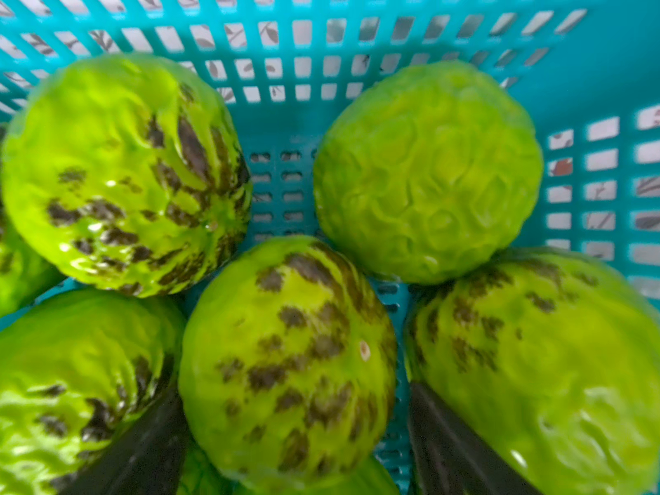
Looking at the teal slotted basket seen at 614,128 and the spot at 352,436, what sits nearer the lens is the spot at 352,436.
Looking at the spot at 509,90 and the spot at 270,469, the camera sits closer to the spot at 270,469.
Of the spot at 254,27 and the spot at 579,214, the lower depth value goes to the spot at 254,27.
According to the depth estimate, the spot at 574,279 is 0.09 metres from the camera.
